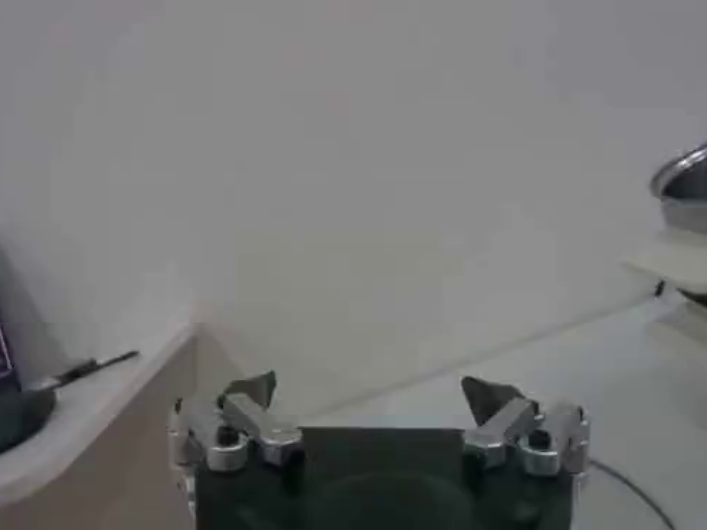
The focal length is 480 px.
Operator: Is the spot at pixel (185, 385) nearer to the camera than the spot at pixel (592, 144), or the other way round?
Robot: The spot at pixel (592, 144).
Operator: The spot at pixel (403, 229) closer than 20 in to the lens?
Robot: No.
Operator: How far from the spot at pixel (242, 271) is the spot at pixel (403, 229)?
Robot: Around 9 in.
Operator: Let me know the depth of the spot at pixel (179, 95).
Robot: Around 24 in.
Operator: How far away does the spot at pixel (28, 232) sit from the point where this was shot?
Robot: Around 26 in.
